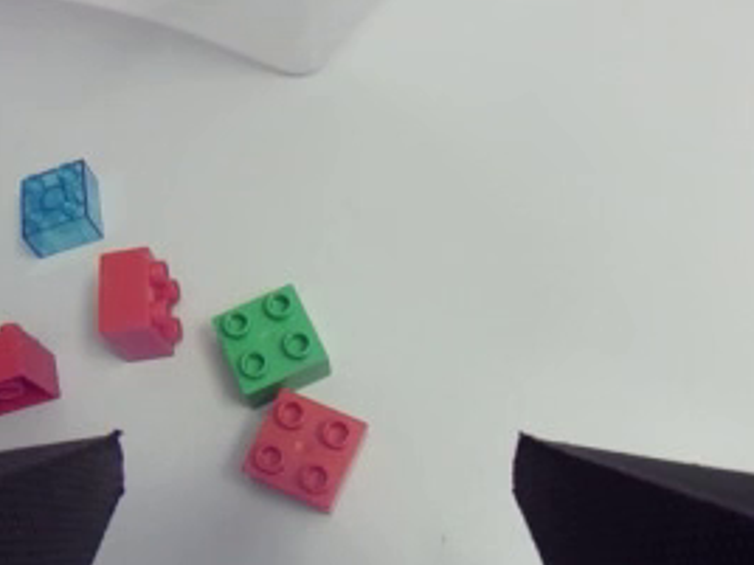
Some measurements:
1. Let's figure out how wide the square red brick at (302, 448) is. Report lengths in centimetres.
~3.2 cm
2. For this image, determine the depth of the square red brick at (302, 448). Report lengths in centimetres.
~20.2 cm
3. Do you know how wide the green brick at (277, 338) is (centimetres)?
~3.3 cm
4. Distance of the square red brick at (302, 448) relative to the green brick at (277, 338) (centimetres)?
~3.9 cm
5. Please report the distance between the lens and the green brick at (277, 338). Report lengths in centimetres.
~21.9 cm
